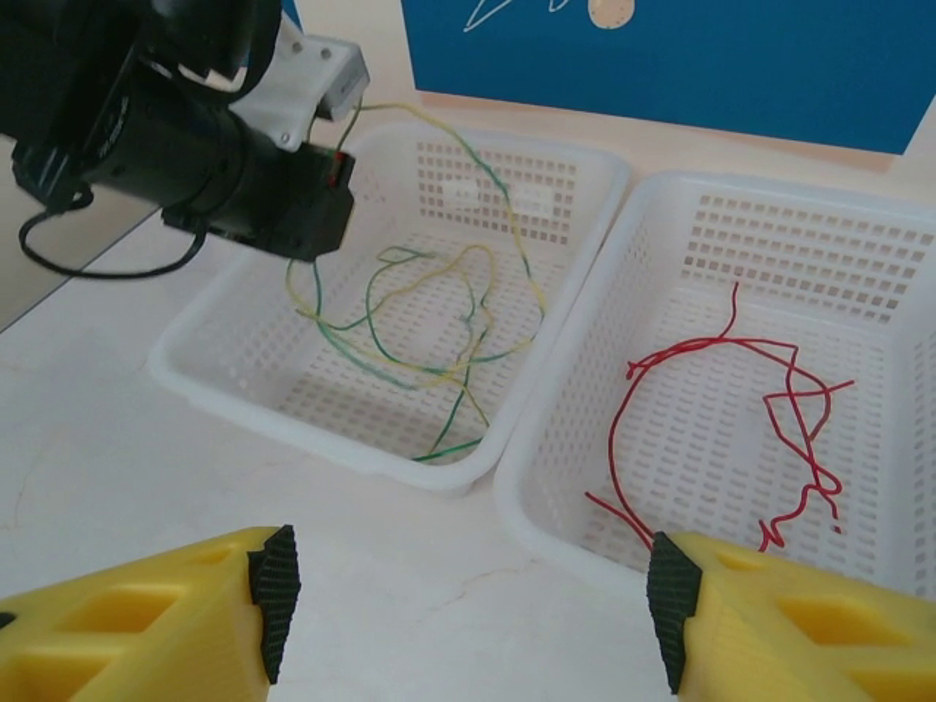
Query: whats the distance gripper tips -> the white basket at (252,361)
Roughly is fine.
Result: 42 centimeters.
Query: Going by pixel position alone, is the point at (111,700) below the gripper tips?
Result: Yes.
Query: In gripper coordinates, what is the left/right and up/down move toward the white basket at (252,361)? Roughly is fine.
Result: Left: 18 centimeters and down: 15 centimeters.
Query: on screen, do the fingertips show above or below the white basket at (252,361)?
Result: Below.
